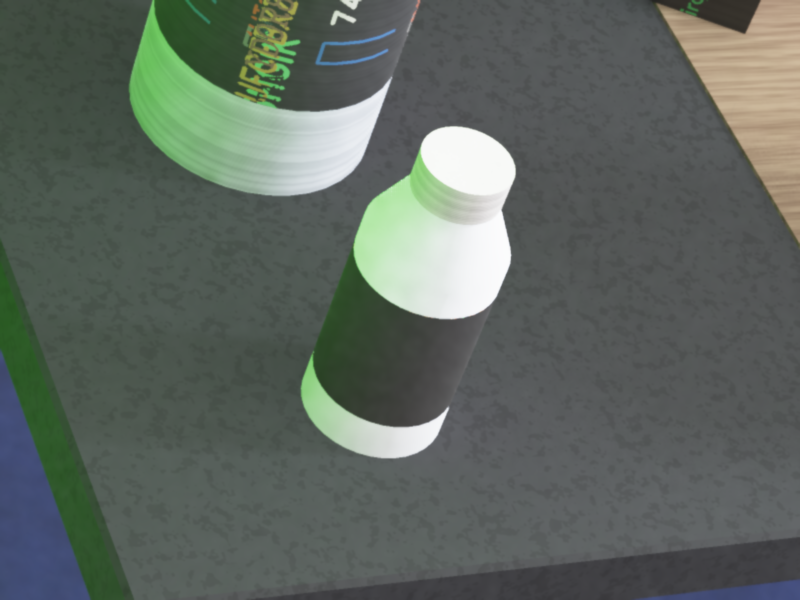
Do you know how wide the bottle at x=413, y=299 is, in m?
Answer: 0.047 m
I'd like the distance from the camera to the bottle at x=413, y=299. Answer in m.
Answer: 0.950 m
